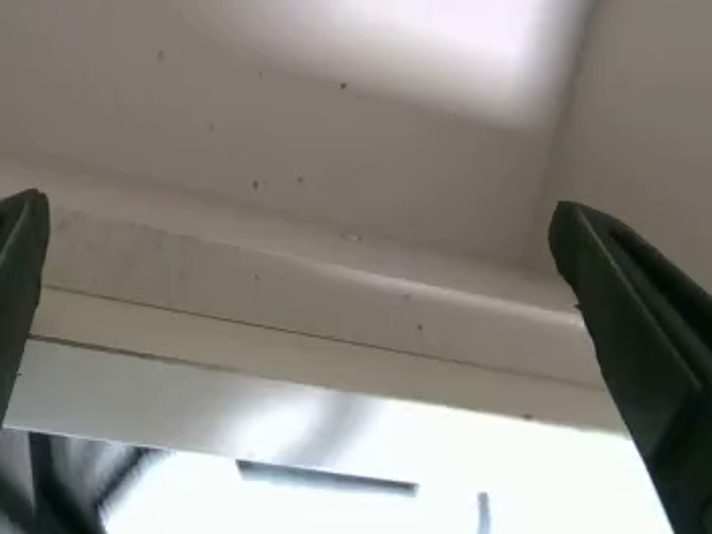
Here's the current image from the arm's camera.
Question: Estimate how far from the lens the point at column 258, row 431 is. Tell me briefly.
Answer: It's 0.154 meters away.

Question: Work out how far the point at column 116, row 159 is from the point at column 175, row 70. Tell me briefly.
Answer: roughly 0.046 meters

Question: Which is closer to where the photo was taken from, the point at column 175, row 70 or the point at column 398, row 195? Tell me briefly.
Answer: The point at column 175, row 70 is closer to the camera.

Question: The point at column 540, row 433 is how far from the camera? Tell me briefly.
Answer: The point at column 540, row 433 sits about 0.173 meters away.

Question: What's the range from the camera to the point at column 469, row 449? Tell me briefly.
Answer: About 0.173 meters.

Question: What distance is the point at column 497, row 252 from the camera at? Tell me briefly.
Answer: It's about 0.335 meters away.

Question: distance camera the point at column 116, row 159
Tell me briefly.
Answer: Looks like 0.270 meters.

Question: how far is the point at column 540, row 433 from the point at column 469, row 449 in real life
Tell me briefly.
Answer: About 0.018 meters, straight-line.

